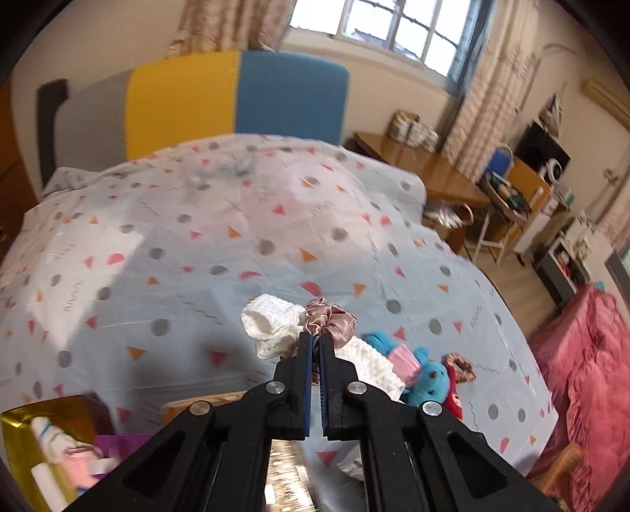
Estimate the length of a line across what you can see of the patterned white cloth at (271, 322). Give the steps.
True span ≈ 3.8 cm
Edges: (259, 356), (280, 298)
Span in the image = √((280 - 259)² + (356 - 298)²) = 62 px
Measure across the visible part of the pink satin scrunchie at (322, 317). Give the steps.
True span ≈ 3.2 cm
Edges: (305, 308), (352, 336)
Span in the image = √((352 - 305)² + (336 - 308)²) = 55 px
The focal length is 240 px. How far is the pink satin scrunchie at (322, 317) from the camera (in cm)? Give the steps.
Depth = focal length · true span / span in the image = 240 · 3.2 / 55 = 14.0 cm
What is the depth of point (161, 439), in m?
0.05
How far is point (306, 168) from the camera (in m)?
0.55
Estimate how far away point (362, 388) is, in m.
0.07
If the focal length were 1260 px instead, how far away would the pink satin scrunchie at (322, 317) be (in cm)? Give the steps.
Depth = focal length · true span / span in the image = 1260 · 3.2 / 55 = 73.3 cm
